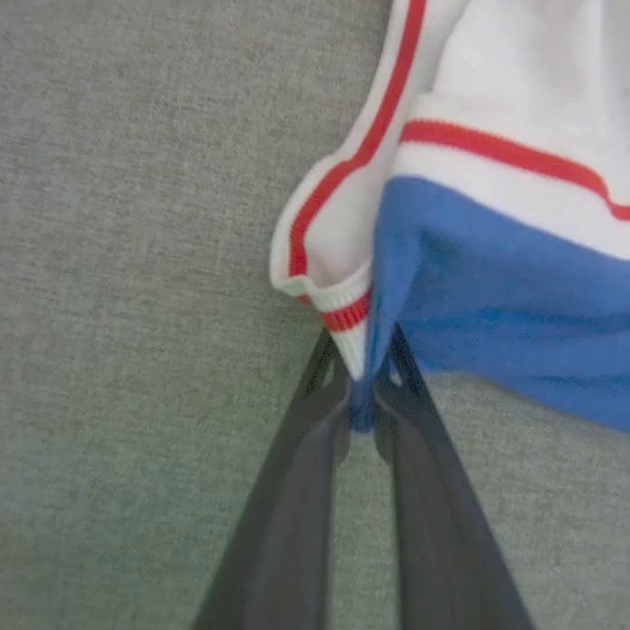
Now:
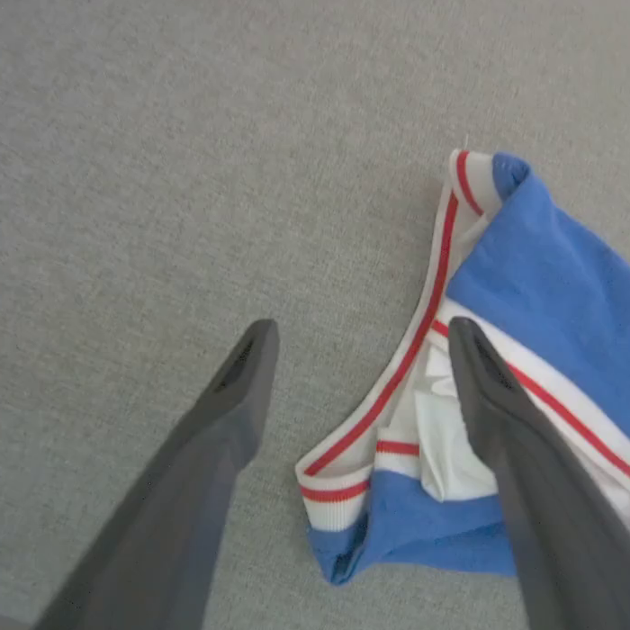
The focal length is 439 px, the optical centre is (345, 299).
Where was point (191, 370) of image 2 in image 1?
[41, 464]
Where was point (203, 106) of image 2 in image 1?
out of view
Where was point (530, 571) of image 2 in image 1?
on the gripper
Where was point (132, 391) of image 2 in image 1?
out of view
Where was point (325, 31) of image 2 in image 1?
out of view
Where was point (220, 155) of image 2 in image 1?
[9, 109]
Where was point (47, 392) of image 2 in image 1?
out of view
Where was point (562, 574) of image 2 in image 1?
on the gripper
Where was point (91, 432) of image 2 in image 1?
out of view
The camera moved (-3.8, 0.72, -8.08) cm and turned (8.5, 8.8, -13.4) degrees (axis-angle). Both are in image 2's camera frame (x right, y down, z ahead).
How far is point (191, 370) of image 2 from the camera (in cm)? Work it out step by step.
Match in image 1: (41, 464)
Lens distortion: too large to triangulate
Depth by eye ≈ 16.5 cm
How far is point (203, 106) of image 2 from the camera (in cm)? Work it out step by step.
Match in image 1: out of view, so can't triangulate
Depth by eye ≈ 18.7 cm
